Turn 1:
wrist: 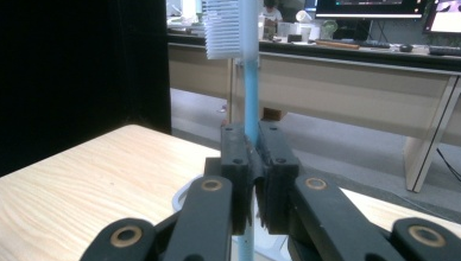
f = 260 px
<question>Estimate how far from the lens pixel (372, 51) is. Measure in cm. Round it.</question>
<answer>Pixel (372, 51) sits about 88cm away.</answer>
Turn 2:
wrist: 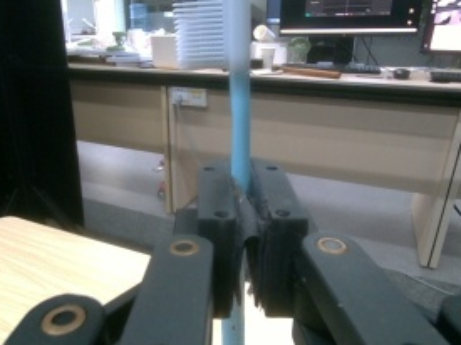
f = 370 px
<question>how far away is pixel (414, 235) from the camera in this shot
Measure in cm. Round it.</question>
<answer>The depth is 168cm.</answer>
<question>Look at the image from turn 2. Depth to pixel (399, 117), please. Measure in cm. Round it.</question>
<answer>131cm.</answer>
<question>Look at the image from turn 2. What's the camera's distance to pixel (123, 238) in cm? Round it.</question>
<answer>163cm.</answer>
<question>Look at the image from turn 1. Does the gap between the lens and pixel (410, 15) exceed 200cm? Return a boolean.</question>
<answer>False</answer>
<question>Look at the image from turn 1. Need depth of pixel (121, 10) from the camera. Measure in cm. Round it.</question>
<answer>Close to 130cm.</answer>
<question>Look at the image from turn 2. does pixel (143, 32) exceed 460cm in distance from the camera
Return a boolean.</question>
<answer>False</answer>
